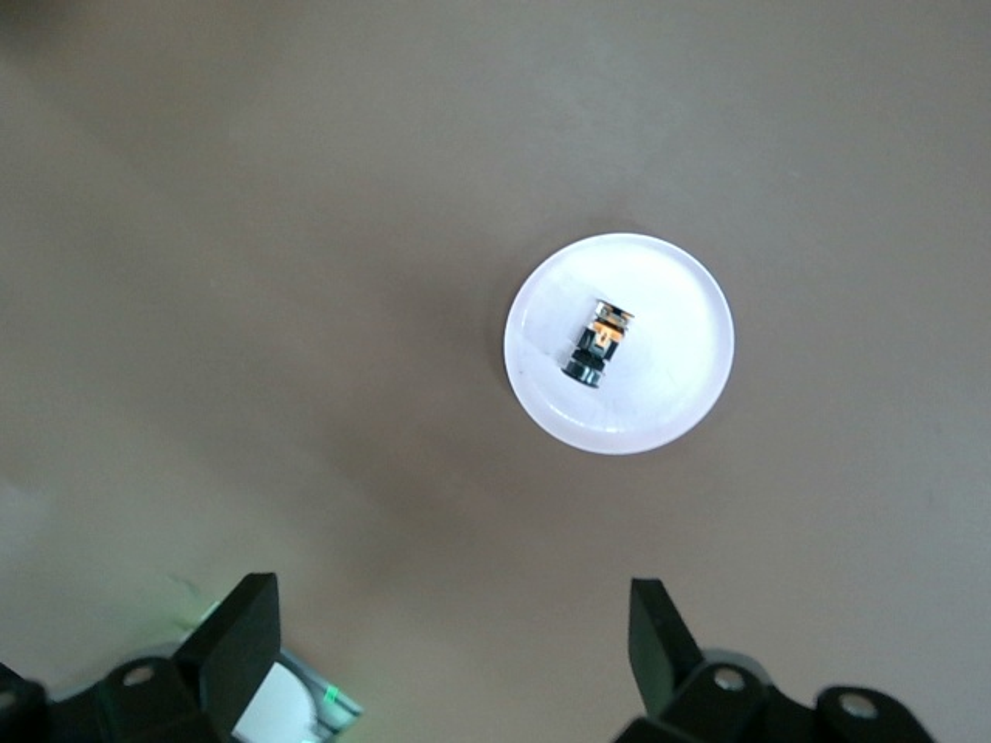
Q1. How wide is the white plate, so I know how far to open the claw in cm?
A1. Maybe 19 cm.

